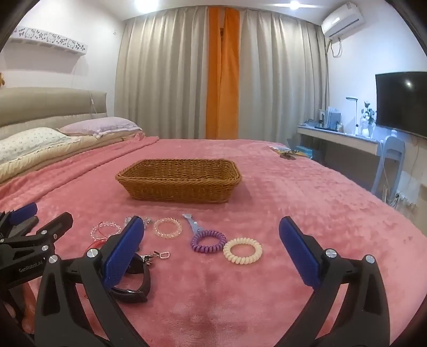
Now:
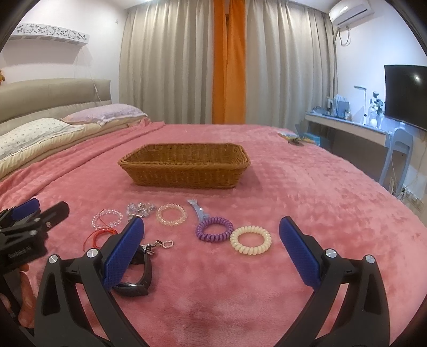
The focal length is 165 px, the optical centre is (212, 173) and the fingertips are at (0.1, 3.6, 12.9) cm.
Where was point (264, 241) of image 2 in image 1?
[255, 251]
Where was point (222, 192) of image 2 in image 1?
[215, 206]
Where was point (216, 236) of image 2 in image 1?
[210, 247]
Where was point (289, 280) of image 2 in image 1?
[279, 286]
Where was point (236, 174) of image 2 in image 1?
[228, 190]
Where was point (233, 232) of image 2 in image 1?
[226, 244]
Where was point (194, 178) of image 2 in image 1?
[189, 193]
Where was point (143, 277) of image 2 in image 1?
[143, 285]
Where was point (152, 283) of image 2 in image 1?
[151, 290]
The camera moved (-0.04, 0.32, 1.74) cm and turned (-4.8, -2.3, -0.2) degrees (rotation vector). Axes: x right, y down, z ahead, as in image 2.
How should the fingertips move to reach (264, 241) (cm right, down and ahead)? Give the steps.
Same point in image 1: (255, 251)
Lens distortion: too large to triangulate
Depth by eye: about 20.2 cm
Right of the camera: about 7.0 cm
Down from the camera: about 9.2 cm
Offset = (right, down, depth) - fingertips = (7.0, 9.2, 20.2) - (0.1, 3.6, 12.9) = (6.9, 5.6, 7.3) cm
If I closed now, would that point be between the fingertips? no
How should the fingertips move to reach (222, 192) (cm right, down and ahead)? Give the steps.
Same point in image 1: (215, 206)
Lens distortion: small
Corrected for the turn = (215, 206) rotated by (4.8, 2.3, 0.2) degrees = (221, 192)
Shift in x = 221 - 222 = -1 px, too small to triangulate
Depth by eye: about 33.6 cm
Right of the camera = (x - centre x) * depth / focal length = (222 - 212) * 33.6 / 165 = 2.0 cm
Down from the camera = (y - centre y) * depth / focal length = (192 - 173) * 33.6 / 165 = 3.9 cm
Offset = (right, down, depth) - fingertips = (2.0, 3.9, 33.6) - (0.1, 3.6, 12.9) = (1.9, 0.3, 20.7) cm
If I closed now, would that point be between the fingertips? no
